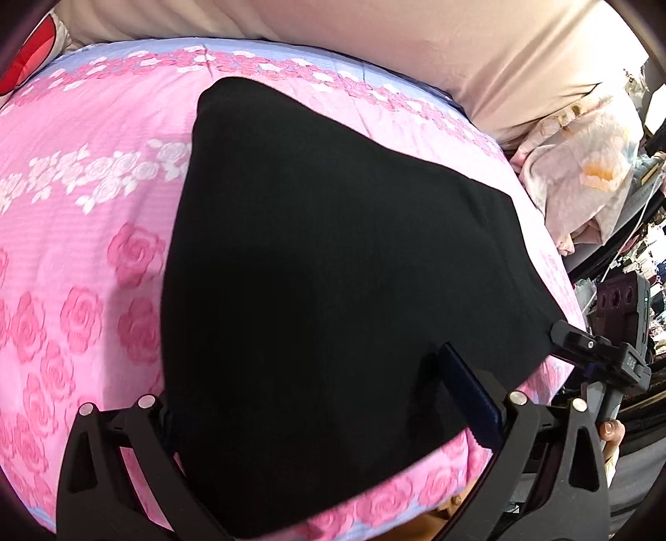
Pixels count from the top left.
Input: Checking: how far is the surface at x=301, y=213 from my camera right now? Round it. Write numbers in words.
Output: Five inches.
Input: When you look at this photo, can you tell me which of the two, the surface at x=120, y=231 or the surface at x=176, y=177, is positioned farther away from the camera that took it?
Output: The surface at x=176, y=177.
Input: How far back from the lens is the surface at x=155, y=250? Round it. Write numbers in words.
Output: Four inches.
